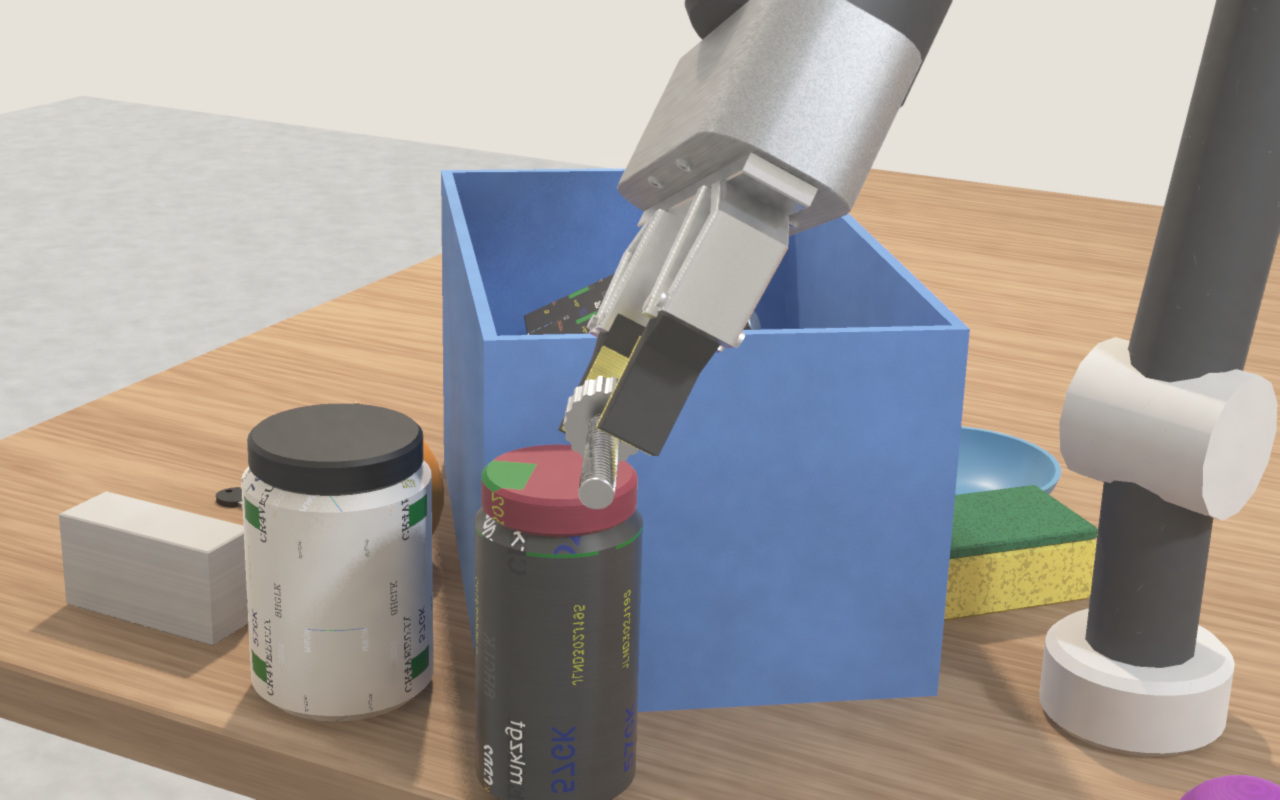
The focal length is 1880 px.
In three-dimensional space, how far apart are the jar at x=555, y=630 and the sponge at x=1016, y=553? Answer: 11.6 in
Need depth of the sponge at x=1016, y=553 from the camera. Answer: 35.6 in
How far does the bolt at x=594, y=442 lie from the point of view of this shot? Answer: 20.6 in
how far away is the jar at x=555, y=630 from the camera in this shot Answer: 27.6 in
